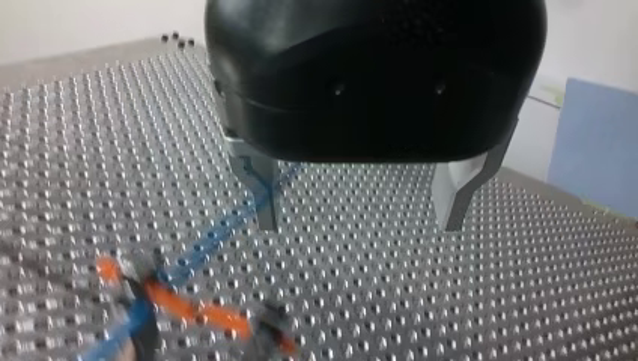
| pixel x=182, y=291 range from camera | 30.5 cm |
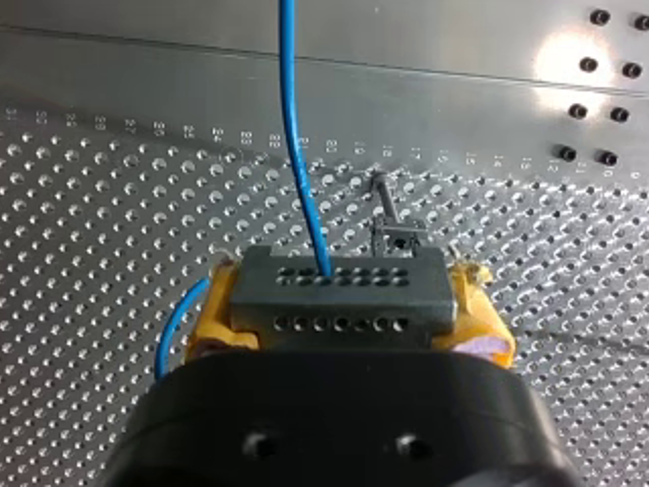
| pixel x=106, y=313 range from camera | 47.8 cm |
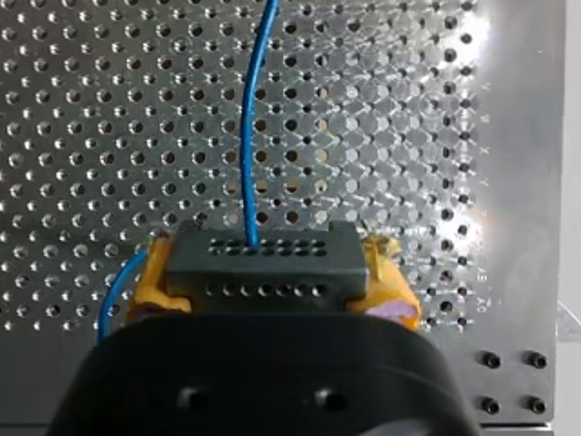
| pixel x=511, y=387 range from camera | 36.7 cm |
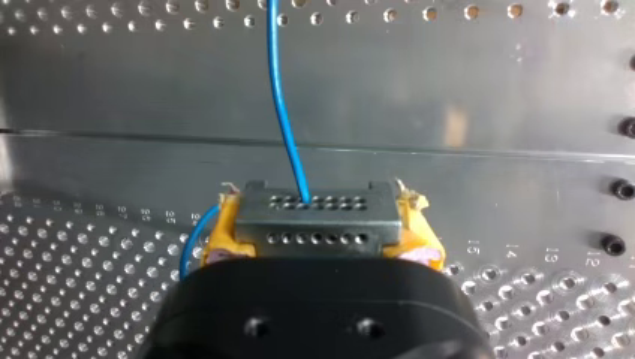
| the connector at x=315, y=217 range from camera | 11.5 cm |
